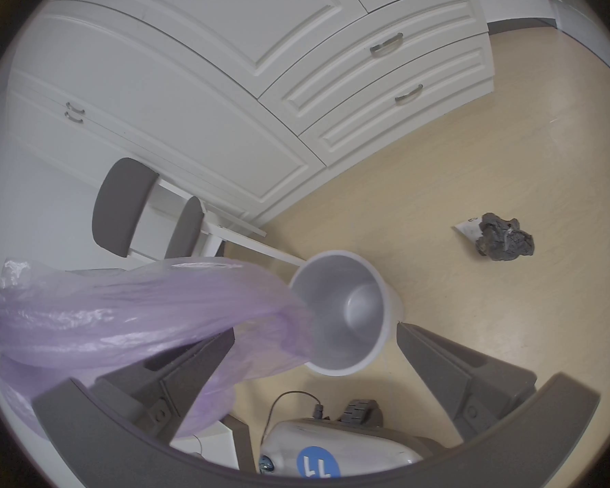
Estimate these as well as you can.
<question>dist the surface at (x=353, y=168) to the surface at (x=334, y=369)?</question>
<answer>27.7 in</answer>
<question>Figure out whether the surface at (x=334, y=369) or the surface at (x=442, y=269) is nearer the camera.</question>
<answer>the surface at (x=334, y=369)</answer>
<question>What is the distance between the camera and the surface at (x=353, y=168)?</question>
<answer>27.4 in</answer>
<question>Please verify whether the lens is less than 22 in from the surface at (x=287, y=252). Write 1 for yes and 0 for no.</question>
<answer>0</answer>
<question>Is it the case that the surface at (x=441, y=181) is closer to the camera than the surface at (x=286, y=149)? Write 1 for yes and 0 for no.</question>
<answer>1</answer>
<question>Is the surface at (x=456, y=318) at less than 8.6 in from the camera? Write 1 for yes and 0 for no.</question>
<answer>0</answer>
